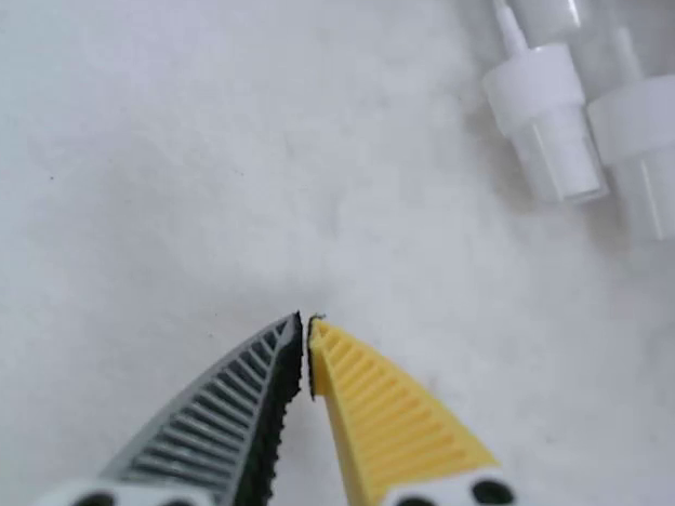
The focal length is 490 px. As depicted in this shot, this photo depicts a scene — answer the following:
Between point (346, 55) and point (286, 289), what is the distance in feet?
0.26

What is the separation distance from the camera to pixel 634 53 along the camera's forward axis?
0.14m

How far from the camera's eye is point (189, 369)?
172mm

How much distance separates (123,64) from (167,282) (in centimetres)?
8.6

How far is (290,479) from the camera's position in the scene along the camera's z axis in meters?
0.16

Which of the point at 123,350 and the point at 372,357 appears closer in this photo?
the point at 372,357

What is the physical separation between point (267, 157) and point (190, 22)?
0.06 m

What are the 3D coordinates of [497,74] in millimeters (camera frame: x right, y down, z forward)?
(47, -53, 144)

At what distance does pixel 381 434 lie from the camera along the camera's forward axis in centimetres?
9.2

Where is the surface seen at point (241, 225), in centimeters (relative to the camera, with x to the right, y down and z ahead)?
(-3.3, -1.0, 16.9)

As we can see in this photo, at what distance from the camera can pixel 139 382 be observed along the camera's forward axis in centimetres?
17.8

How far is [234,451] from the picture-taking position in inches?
3.35

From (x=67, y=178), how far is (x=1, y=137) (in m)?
0.04

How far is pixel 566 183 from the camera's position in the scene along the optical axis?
0.452 ft

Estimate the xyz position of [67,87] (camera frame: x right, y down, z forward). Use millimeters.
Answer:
(-107, -66, 196)

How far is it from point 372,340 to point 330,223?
4.0 centimetres

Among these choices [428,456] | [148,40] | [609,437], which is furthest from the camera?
[148,40]

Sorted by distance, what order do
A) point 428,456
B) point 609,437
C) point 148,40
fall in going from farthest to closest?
point 148,40 → point 609,437 → point 428,456

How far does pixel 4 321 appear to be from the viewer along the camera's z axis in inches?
7.75

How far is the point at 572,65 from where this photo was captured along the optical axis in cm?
13.8

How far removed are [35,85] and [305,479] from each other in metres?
0.18
